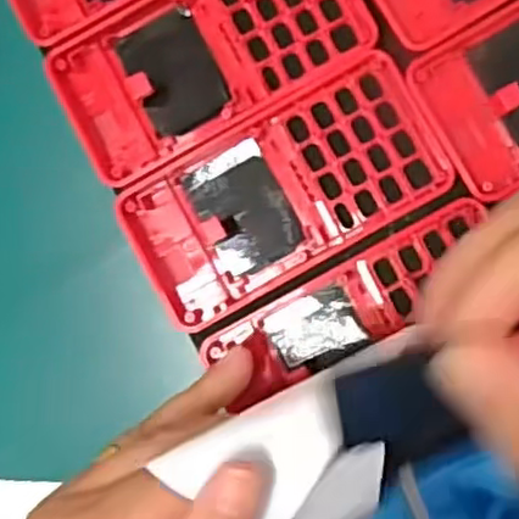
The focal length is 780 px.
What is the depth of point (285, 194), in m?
0.298
